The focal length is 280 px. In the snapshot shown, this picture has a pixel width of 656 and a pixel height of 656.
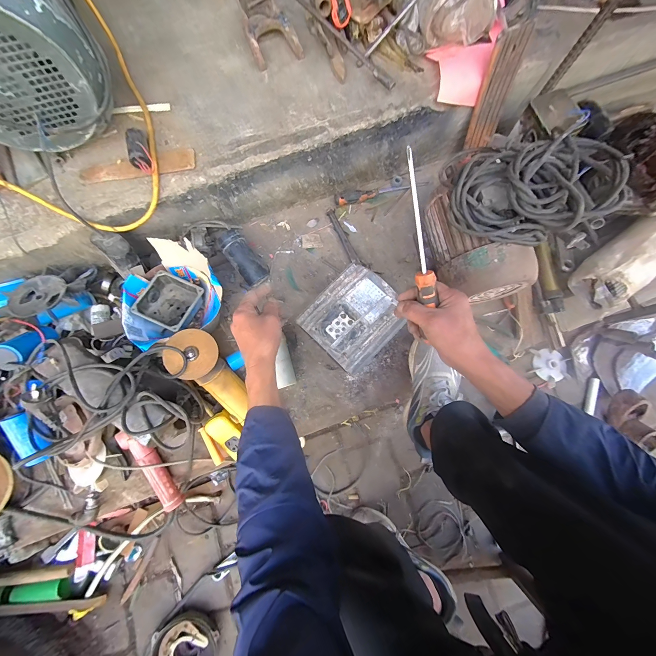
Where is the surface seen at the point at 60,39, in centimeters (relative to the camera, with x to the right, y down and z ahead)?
(-38.3, -41.3, 39.8)

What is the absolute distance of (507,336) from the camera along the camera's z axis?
0.64 metres

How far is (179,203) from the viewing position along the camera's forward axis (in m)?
0.57

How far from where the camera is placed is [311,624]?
23.1 centimetres

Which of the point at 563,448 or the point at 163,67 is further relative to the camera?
the point at 163,67

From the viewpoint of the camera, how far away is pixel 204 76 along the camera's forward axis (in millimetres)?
570

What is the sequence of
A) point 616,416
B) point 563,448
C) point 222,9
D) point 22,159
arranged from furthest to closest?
point 616,416
point 222,9
point 22,159
point 563,448

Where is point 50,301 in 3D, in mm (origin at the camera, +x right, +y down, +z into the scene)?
(-558, -53, 559)

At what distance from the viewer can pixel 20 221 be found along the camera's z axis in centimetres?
53.1

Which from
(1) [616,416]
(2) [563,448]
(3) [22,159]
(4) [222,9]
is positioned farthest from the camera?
(1) [616,416]

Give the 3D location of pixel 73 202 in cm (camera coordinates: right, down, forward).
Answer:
(-47.7, -23.4, 52.0)

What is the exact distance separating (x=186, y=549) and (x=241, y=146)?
38.94 inches

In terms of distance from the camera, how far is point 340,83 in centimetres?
56.8

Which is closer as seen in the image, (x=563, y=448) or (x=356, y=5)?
(x=563, y=448)

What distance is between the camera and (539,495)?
0.28m

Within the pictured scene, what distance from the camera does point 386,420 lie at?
79.2 cm

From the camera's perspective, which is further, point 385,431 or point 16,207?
point 385,431

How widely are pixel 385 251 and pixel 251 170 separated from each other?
347 millimetres

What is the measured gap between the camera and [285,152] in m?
0.54

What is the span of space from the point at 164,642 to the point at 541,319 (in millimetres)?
1190

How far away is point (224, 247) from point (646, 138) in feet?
2.90

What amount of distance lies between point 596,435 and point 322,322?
0.37 meters

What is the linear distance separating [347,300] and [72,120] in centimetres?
56.3
